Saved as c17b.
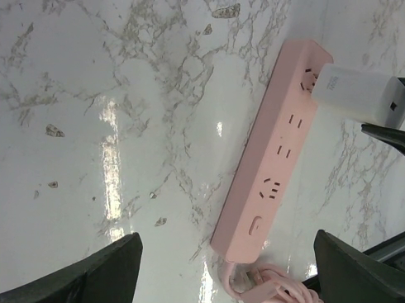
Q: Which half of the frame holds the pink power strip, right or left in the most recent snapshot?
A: right
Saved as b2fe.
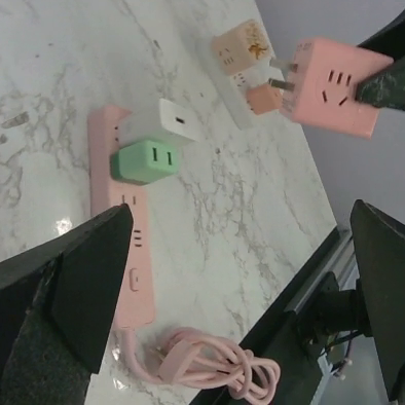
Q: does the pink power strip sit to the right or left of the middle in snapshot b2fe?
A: left
